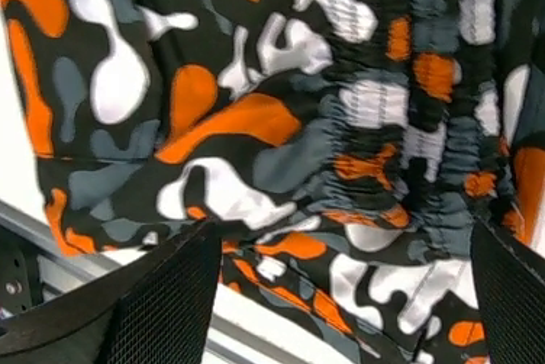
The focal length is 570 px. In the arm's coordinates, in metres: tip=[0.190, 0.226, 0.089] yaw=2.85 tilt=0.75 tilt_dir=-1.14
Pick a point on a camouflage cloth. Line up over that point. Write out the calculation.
Camouflage cloth: pixel (271, 97)
Spot straight below the gripper: (417, 183)
Error right in the picture ≈ -0.049 m
Error up in the picture ≈ 0.025 m
Picture right, in the arm's axes = (cos(yaw), sin(yaw)) = (cos(2.85), sin(2.85)) = (-0.958, 0.287)
Picture up, in the arm's axes = (-sin(yaw), cos(yaw)) = (-0.287, -0.958)
Move = error right · picture right + error up · picture up = -0.049 · (-0.958, 0.287) + 0.025 · (-0.287, -0.958) = (0.040, -0.038) m
New position = tip + move = (0.190, 0.226) + (0.040, -0.038) = (0.230, 0.188) m
Length of the move = √(0.040² + (-0.038)²) = 0.055 m
Lined up to begin with (within 0.02 m)? 0.055 ≥ 0.02, so no
